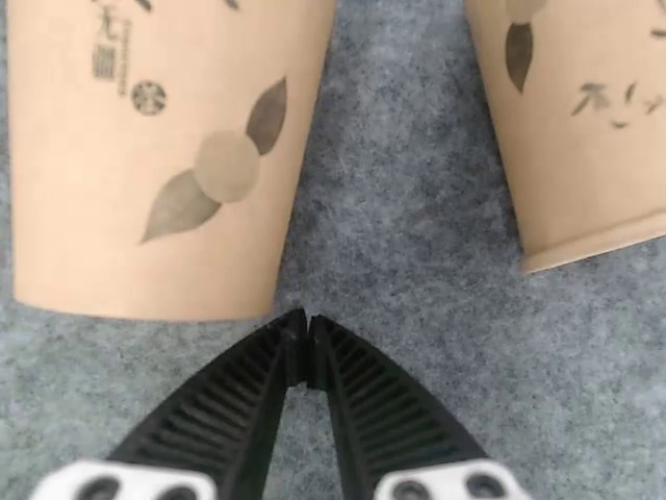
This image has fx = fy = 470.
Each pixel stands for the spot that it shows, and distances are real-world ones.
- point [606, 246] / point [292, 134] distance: 6.6 centimetres
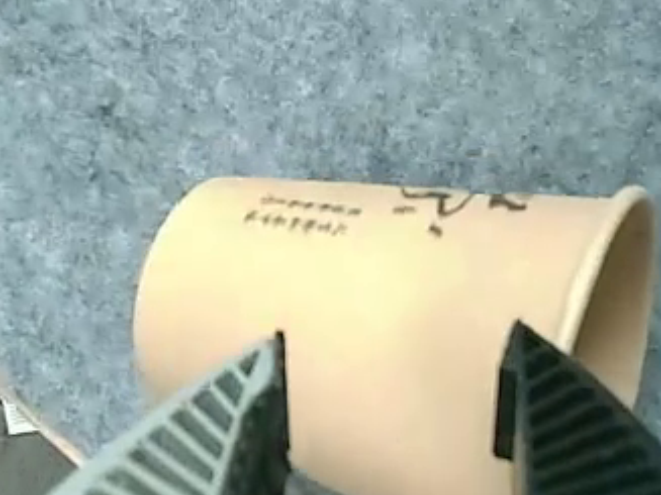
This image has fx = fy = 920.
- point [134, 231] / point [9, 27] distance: 5.7 centimetres
